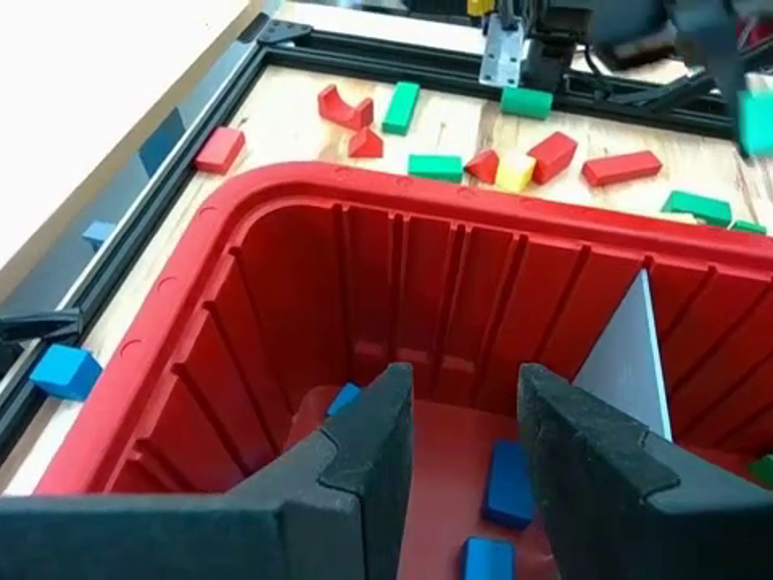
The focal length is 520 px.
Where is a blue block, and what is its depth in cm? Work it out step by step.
Position in the image: (68, 371)
Edges: (52, 395), (80, 350)
Size in pixels = √((80 - 52)² + (395 - 350)²) = 53 px
Real size ≈ 3.8 cm
Distance from the camera = focal length · real size / size in pixels = 520 · 3.8 / 53 = 37.3 cm
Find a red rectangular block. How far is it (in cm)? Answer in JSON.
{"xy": [624, 168], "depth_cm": 58.8}
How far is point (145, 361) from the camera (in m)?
0.201
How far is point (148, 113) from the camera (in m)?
0.553
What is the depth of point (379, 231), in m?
0.280
